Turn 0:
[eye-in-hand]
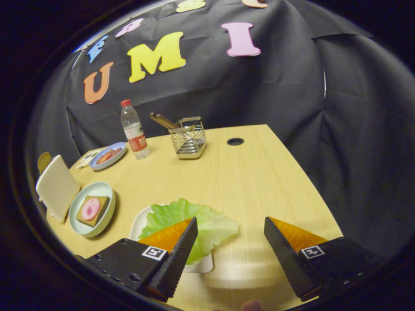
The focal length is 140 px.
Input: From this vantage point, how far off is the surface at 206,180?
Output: 31 centimetres.
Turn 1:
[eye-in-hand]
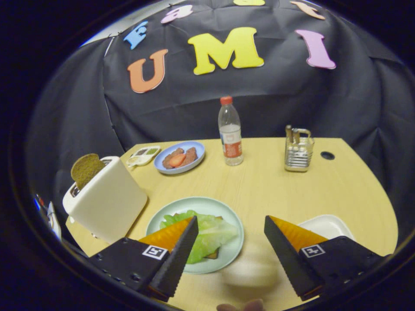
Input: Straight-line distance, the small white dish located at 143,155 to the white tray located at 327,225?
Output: 75 centimetres.
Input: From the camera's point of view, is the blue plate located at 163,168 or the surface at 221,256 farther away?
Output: The blue plate located at 163,168.
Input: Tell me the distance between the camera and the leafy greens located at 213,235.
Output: 22 centimetres.
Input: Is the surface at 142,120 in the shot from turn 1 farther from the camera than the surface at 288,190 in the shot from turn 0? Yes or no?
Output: Yes.
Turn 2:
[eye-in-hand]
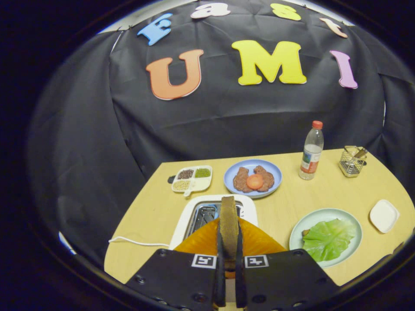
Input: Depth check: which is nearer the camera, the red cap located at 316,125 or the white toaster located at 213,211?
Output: The white toaster.
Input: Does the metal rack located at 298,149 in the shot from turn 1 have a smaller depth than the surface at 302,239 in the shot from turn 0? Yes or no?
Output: No.
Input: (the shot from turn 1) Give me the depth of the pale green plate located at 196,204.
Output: 32 centimetres.
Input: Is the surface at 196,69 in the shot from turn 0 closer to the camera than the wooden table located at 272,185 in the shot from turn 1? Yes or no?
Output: No.
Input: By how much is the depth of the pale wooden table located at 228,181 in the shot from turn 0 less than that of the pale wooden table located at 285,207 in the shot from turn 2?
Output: 5 centimetres.
